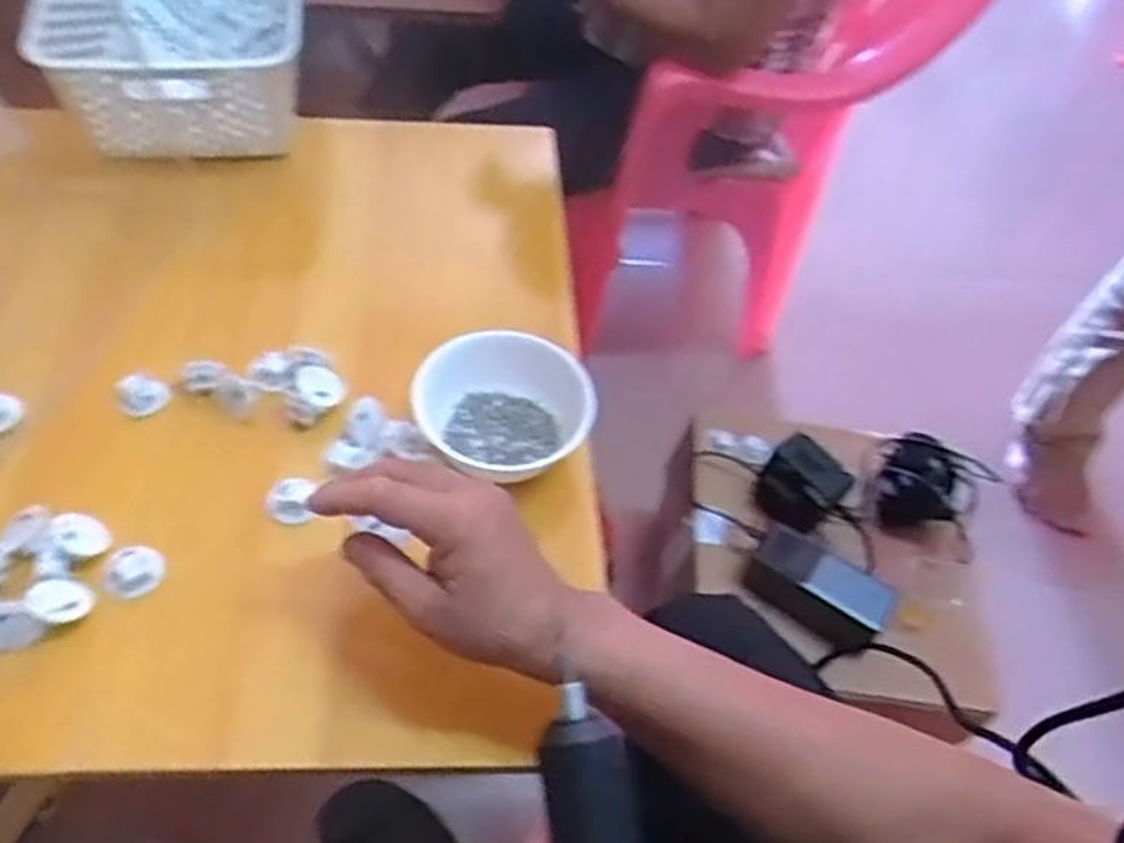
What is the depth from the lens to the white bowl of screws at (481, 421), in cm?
60.0
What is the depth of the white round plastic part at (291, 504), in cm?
57.6
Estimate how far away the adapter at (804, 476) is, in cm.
90.6
